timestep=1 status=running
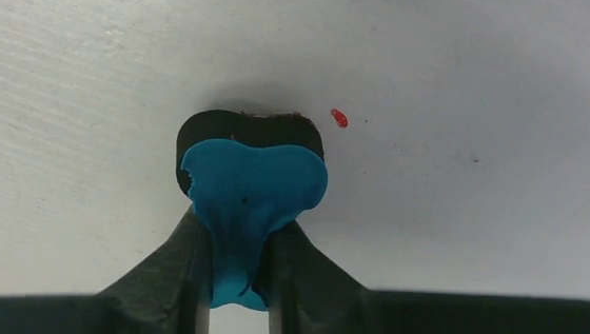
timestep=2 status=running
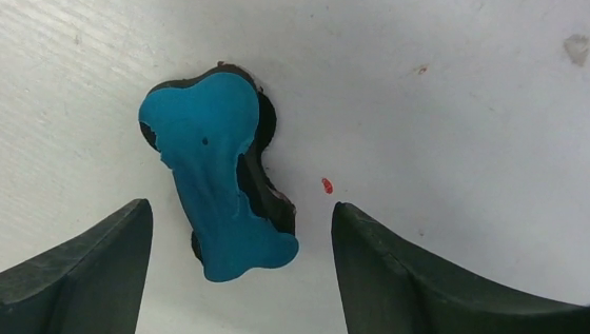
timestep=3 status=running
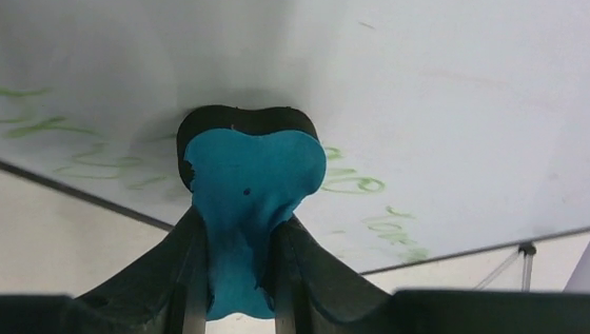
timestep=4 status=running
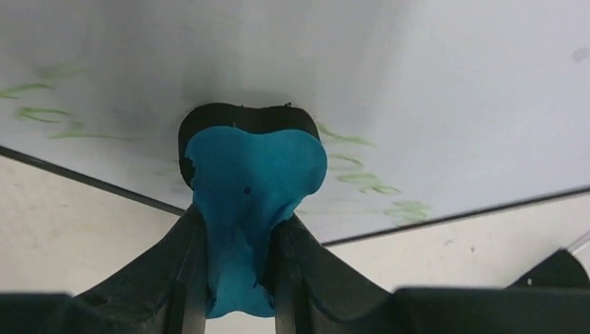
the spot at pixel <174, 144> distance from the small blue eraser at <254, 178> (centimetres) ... 8.8
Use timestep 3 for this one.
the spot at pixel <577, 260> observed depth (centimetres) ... 65.7
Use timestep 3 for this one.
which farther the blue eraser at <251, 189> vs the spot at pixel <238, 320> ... spot at pixel <238, 320>
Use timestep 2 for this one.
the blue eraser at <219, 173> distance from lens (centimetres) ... 14.2
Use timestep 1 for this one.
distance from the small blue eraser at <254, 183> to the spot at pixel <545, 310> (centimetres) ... 8.2
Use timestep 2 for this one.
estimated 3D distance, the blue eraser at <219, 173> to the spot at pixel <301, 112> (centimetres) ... 3.9
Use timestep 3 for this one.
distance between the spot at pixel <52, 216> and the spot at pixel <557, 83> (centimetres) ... 19.7
